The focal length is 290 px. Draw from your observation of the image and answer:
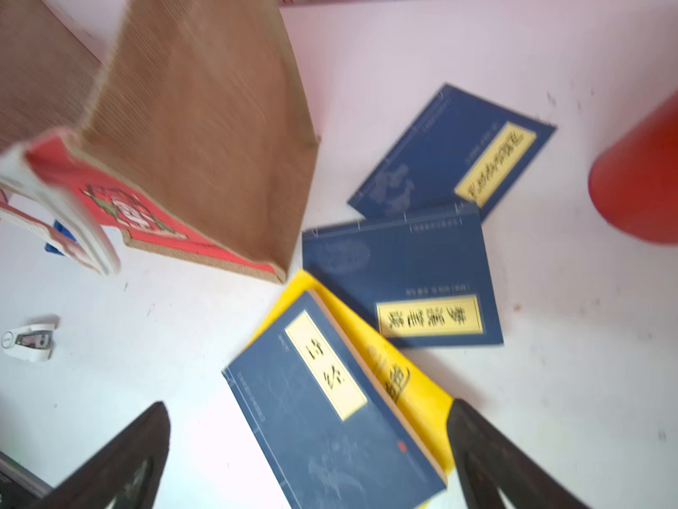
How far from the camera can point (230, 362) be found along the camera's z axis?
301mm

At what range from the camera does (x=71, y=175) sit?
0.480 feet

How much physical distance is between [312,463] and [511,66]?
1.562 feet

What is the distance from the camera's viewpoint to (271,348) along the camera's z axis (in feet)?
0.98

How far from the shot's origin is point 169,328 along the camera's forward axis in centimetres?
34.5

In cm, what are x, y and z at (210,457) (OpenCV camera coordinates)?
(-14.2, 20.8, 30.0)

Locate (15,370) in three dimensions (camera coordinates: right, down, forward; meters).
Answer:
(-0.468, 0.156, 0.363)

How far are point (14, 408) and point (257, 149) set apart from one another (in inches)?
18.91

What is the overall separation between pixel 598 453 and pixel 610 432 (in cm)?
1.9

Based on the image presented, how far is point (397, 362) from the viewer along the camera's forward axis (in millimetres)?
278

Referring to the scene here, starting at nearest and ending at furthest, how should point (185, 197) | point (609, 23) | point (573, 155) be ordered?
point (185, 197) → point (573, 155) → point (609, 23)

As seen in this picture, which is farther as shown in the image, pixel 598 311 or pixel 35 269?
pixel 35 269

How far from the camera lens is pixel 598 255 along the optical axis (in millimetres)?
300

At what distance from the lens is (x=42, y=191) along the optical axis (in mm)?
141

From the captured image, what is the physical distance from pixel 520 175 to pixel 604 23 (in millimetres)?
213

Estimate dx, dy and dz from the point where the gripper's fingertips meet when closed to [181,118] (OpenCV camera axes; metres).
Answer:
(-0.088, -0.128, 0.071)

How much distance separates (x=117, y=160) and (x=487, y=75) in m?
0.42

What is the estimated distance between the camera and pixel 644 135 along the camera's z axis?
0.25 m

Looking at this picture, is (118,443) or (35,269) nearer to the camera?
(118,443)

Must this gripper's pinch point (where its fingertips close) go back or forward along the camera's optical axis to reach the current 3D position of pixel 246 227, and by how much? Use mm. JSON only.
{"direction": "forward", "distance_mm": 154}

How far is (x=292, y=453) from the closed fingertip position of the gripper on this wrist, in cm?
22.3

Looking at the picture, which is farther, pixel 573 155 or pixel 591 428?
pixel 573 155

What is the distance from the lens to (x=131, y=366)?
33.9cm

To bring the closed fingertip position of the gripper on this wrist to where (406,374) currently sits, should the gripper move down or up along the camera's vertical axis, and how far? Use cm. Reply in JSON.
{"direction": "down", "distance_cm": 5.4}

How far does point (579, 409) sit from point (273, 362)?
0.909 feet

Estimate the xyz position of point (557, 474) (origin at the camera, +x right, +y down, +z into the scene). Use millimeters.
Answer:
(180, 171, 259)

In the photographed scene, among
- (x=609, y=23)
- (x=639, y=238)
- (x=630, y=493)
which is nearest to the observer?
(x=630, y=493)
